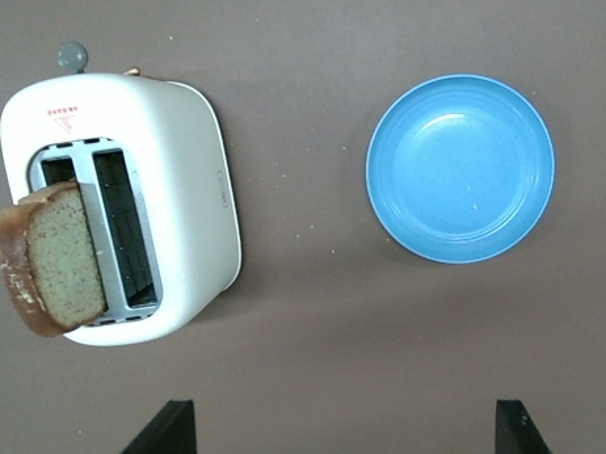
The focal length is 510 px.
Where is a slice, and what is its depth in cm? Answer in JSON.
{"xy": [43, 242], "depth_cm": 35.2}
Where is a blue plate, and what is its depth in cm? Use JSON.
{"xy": [461, 165], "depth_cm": 55.1}
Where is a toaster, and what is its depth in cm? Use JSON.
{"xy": [137, 139], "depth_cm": 39.3}
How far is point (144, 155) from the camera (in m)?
0.395
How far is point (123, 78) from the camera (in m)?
0.399
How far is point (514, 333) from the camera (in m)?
0.590
